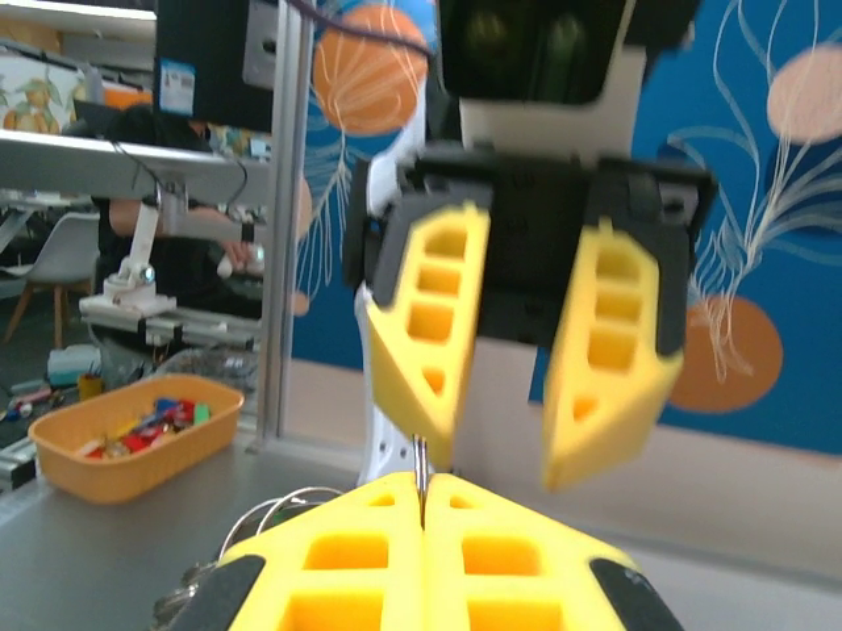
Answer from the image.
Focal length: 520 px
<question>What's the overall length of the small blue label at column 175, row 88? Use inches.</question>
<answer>2.8 inches.</answer>
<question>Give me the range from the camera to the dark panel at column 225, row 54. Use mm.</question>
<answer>765 millimetres.</answer>
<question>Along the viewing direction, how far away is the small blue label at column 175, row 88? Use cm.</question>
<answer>74.0 centimetres.</answer>
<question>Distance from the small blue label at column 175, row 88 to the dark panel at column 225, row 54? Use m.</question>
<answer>0.092 metres.</answer>
